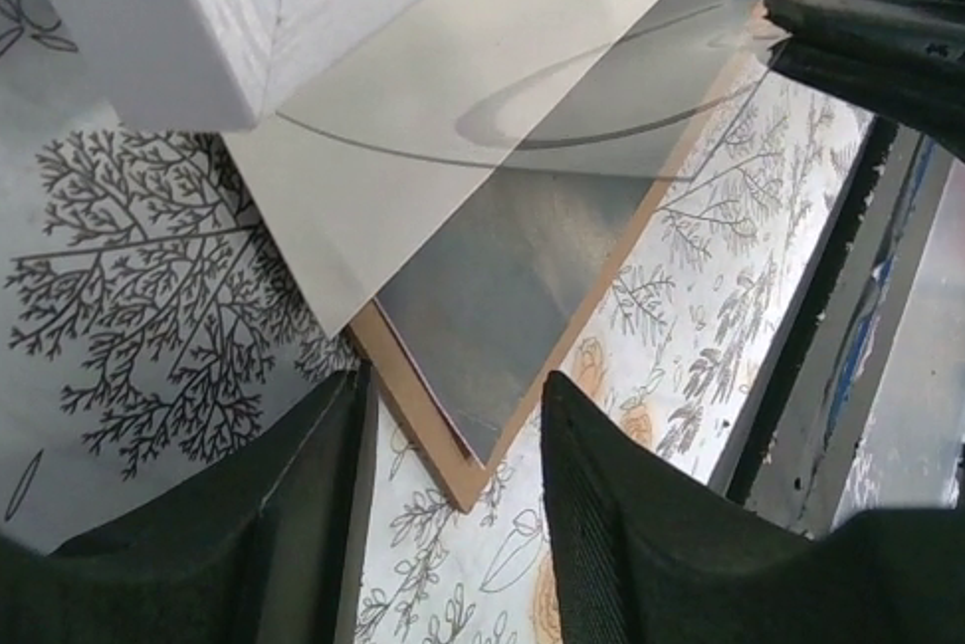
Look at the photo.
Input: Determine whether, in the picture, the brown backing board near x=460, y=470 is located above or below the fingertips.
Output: below
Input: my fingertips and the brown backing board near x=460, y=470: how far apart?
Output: approximately 0.037m
